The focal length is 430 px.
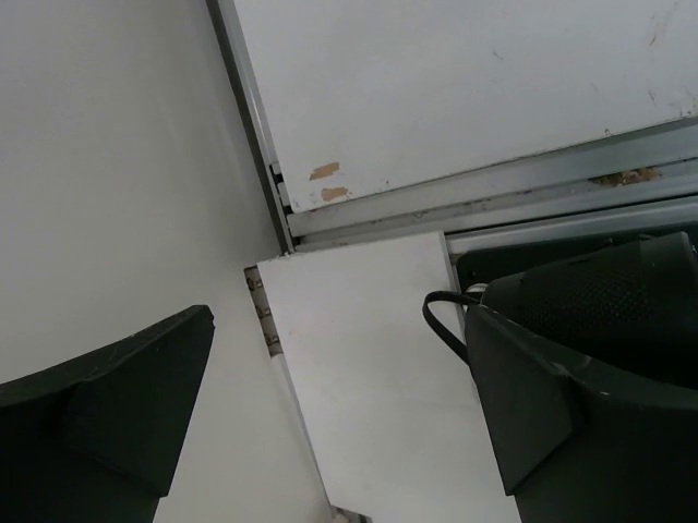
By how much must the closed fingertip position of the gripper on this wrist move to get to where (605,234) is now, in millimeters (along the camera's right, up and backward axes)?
(147, 34, -86)

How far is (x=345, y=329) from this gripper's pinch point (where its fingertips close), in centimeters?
22.1

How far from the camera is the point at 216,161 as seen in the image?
41.0 centimetres

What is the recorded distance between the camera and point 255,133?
0.416 m

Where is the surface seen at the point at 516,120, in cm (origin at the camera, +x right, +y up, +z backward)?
(9.5, 8.5, -24.5)

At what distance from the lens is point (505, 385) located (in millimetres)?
112

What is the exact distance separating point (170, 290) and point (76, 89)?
0.544ft

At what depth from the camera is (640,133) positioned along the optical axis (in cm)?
21.5

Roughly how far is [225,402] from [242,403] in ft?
0.066

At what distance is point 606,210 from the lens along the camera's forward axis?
0.777 ft

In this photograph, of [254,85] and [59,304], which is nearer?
[59,304]

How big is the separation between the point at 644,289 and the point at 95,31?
1.321ft

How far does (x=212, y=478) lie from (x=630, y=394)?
0.374 m

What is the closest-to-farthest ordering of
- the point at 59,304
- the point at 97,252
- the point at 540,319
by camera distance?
the point at 540,319
the point at 59,304
the point at 97,252

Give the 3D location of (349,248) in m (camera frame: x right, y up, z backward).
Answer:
(-0.002, 0.015, -0.341)

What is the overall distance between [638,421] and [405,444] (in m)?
0.332

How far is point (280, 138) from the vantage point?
13.91 inches

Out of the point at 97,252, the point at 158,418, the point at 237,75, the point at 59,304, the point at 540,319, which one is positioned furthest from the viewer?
the point at 237,75

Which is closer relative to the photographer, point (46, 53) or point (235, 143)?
point (46, 53)

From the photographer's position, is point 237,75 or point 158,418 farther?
point 237,75

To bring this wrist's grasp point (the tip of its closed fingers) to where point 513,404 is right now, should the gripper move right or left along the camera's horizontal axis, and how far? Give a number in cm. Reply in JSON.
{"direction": "right", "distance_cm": 4.7}

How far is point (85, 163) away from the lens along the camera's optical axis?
31.3 cm

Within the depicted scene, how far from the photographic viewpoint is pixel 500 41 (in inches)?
9.40

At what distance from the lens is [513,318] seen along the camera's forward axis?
14.3 centimetres

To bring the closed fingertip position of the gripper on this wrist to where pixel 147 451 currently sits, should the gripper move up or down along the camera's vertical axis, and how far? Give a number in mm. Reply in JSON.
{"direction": "down", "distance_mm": 30}

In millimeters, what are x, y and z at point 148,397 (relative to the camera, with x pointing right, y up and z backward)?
(-51, -33, -107)

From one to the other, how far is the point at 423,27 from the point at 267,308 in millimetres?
282
